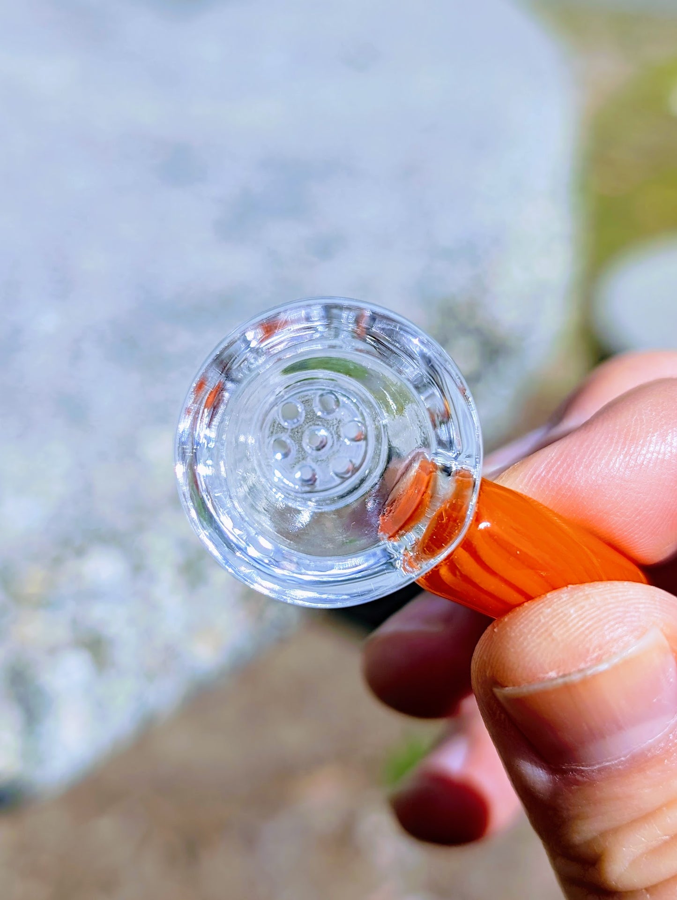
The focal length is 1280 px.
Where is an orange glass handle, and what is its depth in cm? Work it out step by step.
Pixel: (521, 555)
Endpoints: (417, 580), (633, 563)
Apparent size = sqrt((633 - 417)^2 + (580 - 563)^2) = 217 px
Physical size ≈ 2.0 cm
Distance from the camera = focal length * physical size / apparent size = 1280 * 2.0 / 217 = 11.8 cm
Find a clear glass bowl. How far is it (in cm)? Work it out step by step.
Pixel: (329, 451)
Endpoints: (267, 594), (386, 311)
Apparent size = sqrt((386 - 267)^2 + (594 - 311)^2) = 307 px
Physical size ≈ 2.8 cm
Distance from the camera = focal length * physical size / apparent size = 1280 * 2.8 / 307 = 11.7 cm
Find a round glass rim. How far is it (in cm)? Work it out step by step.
Pixel: (250, 563)
Endpoints: (261, 592), (390, 311)
Apparent size = sqrt((390 - 261)^2 + (592 - 311)^2) = 309 px
Physical size ≈ 2.8 cm
Distance from the camera = focal length * physical size / apparent size = 1280 * 2.8 / 309 = 11.6 cm
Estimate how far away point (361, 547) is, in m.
0.12
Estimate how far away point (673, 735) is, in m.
0.12
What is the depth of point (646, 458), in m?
0.14
